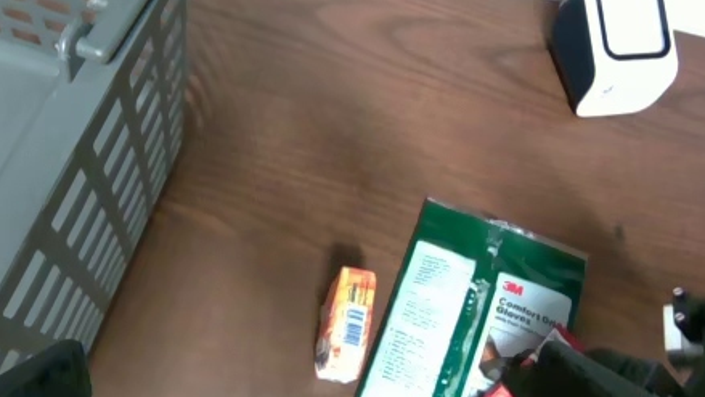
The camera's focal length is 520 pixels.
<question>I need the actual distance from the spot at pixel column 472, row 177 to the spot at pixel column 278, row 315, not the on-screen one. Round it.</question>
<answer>22 cm.</answer>
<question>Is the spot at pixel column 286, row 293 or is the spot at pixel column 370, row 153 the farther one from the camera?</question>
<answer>The spot at pixel column 370, row 153.</answer>
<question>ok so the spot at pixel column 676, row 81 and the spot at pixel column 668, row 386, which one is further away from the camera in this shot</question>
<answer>The spot at pixel column 676, row 81.</answer>
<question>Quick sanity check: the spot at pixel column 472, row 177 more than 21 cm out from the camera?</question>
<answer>Yep.</answer>
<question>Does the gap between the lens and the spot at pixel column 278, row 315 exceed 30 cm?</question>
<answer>Yep.</answer>
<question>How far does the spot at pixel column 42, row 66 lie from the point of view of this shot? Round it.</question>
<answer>44 cm.</answer>
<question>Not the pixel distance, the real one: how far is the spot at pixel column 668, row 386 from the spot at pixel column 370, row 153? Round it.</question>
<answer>28 cm.</answer>
